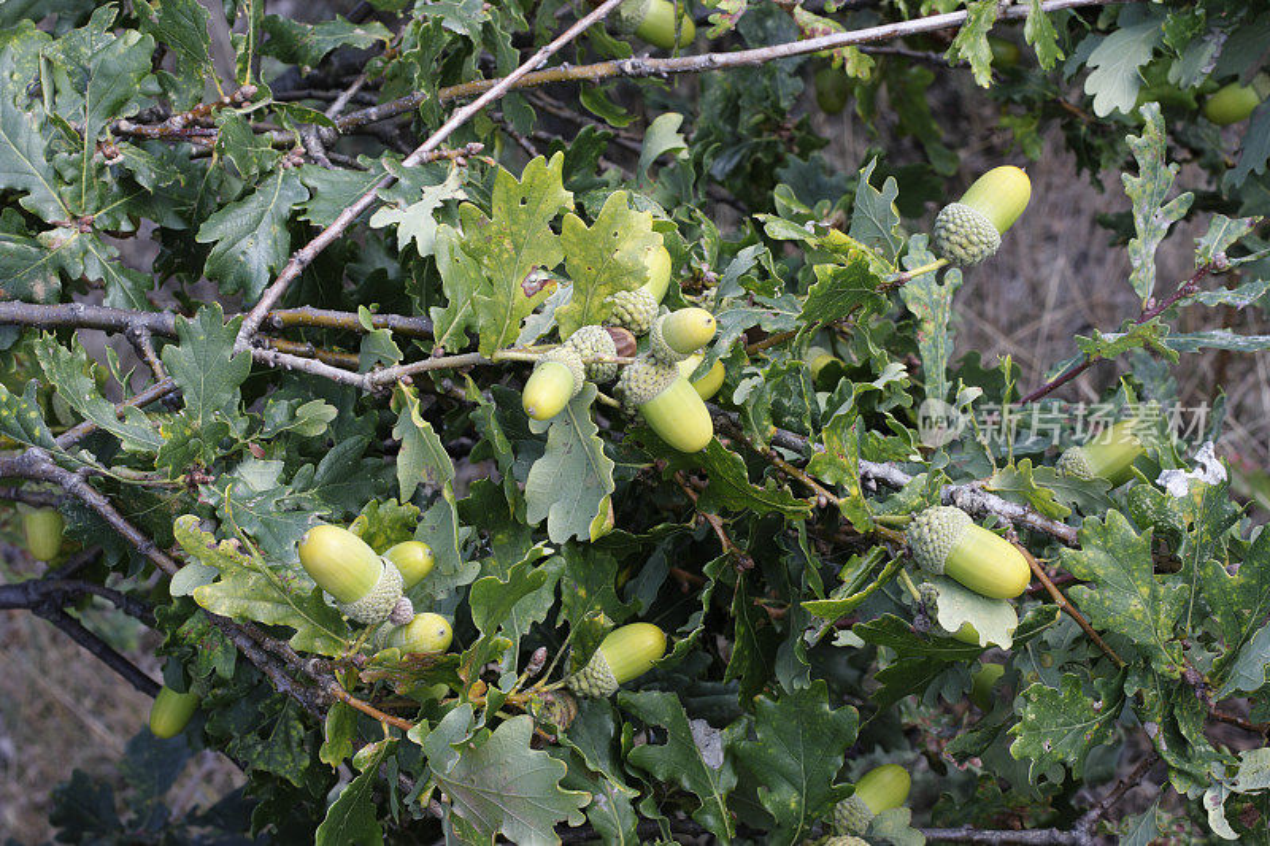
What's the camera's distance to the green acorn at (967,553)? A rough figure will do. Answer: 34 centimeters
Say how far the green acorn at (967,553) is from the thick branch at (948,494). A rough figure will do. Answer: 3 centimeters
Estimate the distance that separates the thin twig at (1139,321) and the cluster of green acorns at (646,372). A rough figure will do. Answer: 16 centimeters
